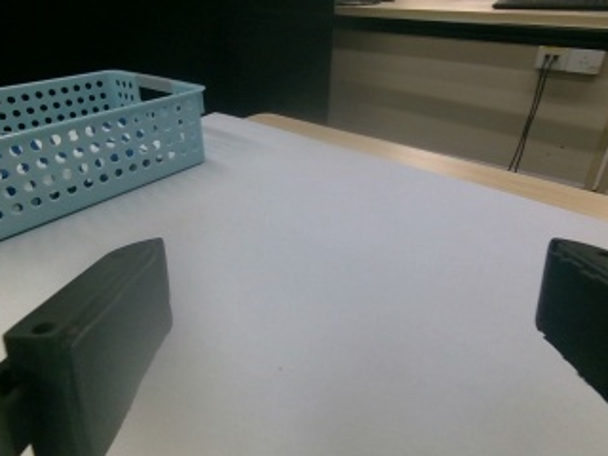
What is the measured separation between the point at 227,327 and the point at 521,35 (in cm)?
97.3

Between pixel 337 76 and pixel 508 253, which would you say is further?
pixel 337 76

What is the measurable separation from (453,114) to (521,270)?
127.2 cm

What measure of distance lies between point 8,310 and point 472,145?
1439 mm

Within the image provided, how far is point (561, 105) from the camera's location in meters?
1.216

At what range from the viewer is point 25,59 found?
0.725 metres

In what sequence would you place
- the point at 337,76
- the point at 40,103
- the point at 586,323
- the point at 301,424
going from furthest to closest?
the point at 337,76 → the point at 40,103 → the point at 301,424 → the point at 586,323

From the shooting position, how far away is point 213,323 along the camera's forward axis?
25.7 cm

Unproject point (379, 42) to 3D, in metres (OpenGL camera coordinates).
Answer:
(0.273, 0.672, -1.484)

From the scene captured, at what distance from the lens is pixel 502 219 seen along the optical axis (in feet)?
1.149

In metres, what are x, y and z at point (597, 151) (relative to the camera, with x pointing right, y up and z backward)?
(0.895, 0.234, -1.220)

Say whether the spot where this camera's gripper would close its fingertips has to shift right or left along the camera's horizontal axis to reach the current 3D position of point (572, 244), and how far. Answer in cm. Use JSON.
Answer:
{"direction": "right", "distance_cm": 4.5}

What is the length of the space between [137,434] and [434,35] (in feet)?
3.620

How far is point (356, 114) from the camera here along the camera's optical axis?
1674 millimetres

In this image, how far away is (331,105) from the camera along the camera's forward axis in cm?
172.4

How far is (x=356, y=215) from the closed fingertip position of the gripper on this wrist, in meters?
0.255

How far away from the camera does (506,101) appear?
1.303 m

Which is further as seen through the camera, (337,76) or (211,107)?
(337,76)

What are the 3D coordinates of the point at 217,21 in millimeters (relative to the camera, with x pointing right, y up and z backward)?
(-205, 491, -984)

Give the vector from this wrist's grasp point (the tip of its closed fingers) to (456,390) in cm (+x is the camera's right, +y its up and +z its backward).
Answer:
(6.6, -7.7, -9.6)

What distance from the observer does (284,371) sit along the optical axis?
223mm

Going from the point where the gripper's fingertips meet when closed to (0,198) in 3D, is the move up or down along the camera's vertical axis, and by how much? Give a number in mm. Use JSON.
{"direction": "up", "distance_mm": 30}

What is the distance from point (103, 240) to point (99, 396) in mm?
311

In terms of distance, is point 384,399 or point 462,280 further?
point 462,280

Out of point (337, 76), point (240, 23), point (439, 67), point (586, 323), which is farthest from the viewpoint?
point (337, 76)

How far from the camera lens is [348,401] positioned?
0.675 feet

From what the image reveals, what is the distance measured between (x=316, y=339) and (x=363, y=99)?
1.511m
